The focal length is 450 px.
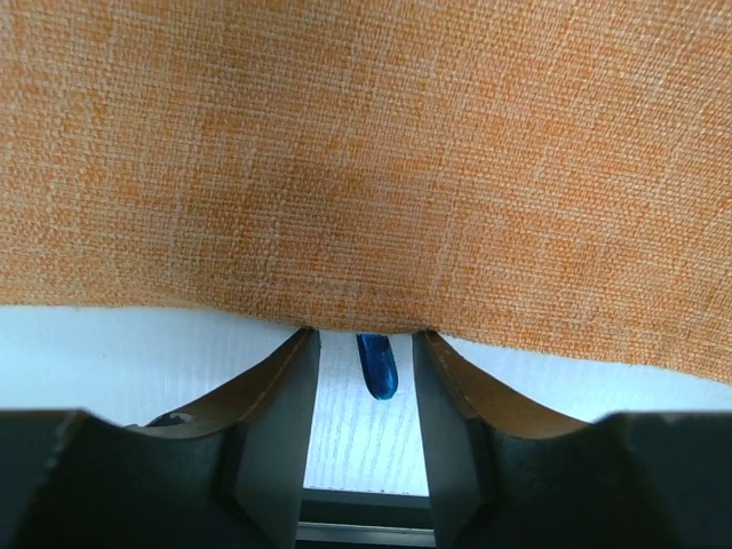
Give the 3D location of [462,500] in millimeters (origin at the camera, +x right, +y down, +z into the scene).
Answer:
(14, 34, 69)

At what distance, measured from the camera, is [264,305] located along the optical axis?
5.28 inches

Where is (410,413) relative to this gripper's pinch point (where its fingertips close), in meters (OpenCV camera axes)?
(0.016, 0.031, 0.014)

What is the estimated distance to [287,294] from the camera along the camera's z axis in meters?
0.133

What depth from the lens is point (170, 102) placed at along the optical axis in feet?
0.379

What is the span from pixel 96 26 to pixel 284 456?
112 millimetres

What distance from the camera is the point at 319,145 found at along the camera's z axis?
12.0cm

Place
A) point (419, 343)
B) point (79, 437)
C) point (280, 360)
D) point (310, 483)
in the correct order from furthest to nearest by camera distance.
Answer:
1. point (310, 483)
2. point (419, 343)
3. point (280, 360)
4. point (79, 437)

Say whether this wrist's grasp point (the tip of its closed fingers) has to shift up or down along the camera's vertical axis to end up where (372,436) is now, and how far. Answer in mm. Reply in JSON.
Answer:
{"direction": "down", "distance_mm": 40}

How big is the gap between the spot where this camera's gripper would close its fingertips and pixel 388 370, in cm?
1.5

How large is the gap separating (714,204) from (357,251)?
105mm

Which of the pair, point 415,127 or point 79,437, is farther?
point 415,127

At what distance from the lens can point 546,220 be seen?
129 mm

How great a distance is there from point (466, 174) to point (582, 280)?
5.0cm

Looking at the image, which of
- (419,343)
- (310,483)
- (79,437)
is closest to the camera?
(79,437)

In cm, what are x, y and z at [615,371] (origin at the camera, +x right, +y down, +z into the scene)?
(8.8, 3.2, 15.9)

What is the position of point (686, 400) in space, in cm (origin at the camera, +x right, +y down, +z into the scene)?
(12.0, 4.5, 16.8)

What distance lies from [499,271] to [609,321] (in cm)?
4.1

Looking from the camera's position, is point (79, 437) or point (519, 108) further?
point (519, 108)

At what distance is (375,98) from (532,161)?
0.046 metres

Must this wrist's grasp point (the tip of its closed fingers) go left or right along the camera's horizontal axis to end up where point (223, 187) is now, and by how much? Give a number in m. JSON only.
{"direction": "left", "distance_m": 0.038}

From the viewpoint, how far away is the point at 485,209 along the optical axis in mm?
128

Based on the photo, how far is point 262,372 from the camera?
3.94 inches

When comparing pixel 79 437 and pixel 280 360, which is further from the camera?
pixel 280 360

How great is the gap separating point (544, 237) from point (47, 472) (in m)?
0.127

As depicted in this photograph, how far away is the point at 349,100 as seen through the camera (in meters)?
0.117

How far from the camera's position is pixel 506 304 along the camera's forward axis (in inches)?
5.41
